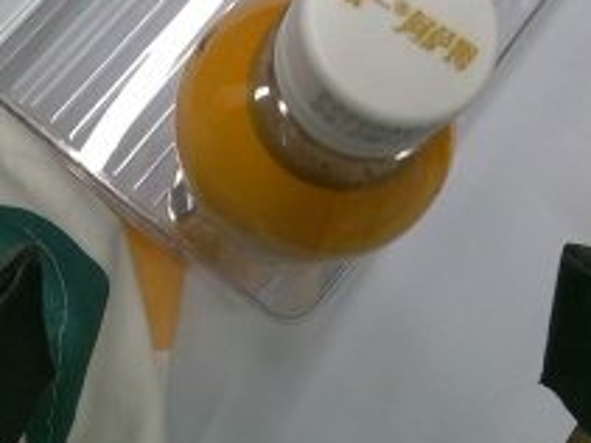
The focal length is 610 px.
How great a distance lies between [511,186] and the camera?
0.280 m

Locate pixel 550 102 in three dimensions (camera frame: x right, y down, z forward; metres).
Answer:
(0.115, -0.054, 0.289)

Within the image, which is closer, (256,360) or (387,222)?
(387,222)

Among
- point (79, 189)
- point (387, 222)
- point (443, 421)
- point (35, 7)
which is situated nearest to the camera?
point (387, 222)

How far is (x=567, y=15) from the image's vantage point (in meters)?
0.297

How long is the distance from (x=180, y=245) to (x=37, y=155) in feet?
0.298

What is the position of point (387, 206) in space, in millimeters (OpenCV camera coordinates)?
(17, -3, 119)

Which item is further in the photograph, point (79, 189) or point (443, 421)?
point (443, 421)

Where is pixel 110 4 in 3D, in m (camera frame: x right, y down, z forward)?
(-0.076, -0.089, 0.245)

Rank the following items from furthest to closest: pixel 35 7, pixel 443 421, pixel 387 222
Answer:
pixel 443 421, pixel 35 7, pixel 387 222

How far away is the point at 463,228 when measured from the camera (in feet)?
0.893

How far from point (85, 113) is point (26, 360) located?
177mm

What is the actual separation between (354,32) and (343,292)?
183 mm

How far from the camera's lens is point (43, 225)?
0.131 metres

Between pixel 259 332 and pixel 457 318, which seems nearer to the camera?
pixel 259 332

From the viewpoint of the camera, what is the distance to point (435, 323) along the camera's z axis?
0.869 ft

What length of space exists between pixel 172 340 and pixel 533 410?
159 millimetres

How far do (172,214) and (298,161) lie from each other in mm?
147

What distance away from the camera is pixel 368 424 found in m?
0.254

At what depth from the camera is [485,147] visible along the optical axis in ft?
0.915

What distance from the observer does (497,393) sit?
0.881ft

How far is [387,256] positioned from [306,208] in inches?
6.05

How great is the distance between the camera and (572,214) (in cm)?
28.6
